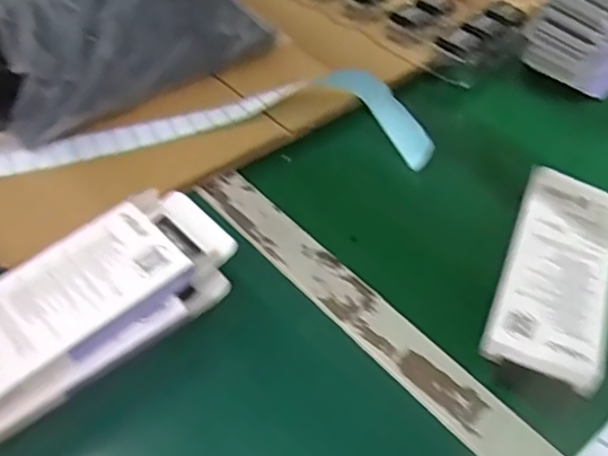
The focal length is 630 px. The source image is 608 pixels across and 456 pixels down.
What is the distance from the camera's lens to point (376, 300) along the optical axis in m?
0.451

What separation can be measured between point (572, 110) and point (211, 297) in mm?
456

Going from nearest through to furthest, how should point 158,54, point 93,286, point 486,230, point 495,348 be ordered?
point 93,286, point 495,348, point 158,54, point 486,230

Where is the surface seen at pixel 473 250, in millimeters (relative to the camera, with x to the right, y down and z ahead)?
(162, 21, 600)

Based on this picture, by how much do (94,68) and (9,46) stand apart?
8.0 cm

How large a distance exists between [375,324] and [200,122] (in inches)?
9.79

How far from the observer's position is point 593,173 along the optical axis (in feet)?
2.082

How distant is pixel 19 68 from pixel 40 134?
0.245 feet

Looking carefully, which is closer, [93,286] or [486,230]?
[93,286]

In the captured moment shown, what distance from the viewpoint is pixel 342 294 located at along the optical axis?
45.7cm

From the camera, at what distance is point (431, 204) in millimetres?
605

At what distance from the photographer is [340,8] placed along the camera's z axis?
2.379ft

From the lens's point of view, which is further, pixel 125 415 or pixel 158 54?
pixel 158 54

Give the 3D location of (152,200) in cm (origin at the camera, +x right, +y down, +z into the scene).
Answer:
(-10.4, -1.9, 43.1)

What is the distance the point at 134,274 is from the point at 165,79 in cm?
26.2

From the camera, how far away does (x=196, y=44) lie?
1.900ft

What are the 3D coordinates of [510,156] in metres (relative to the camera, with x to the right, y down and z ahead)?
(0.210, -0.073, 0.639)

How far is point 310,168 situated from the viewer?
0.585 m

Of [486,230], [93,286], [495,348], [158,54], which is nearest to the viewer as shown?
[93,286]

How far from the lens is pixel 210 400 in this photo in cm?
44.6

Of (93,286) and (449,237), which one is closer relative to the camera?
(93,286)

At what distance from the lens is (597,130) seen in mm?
655

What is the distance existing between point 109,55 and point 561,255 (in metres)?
0.392
